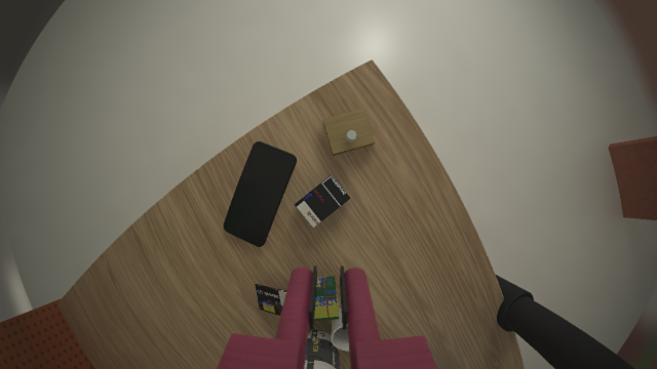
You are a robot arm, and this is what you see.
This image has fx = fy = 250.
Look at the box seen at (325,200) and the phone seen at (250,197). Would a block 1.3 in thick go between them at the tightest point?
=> nope
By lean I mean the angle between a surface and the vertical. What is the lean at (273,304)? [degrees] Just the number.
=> 59
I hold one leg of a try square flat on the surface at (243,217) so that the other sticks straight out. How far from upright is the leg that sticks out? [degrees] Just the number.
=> 0
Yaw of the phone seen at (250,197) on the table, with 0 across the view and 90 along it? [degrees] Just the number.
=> 68
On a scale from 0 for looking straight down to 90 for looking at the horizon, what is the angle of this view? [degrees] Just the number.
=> 1
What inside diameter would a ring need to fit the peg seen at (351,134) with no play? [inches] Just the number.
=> 0.5
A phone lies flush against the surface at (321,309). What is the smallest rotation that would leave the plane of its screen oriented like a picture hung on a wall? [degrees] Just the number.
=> 90
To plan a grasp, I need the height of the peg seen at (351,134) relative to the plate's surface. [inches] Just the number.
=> 0.9
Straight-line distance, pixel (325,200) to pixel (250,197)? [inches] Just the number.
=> 4.5
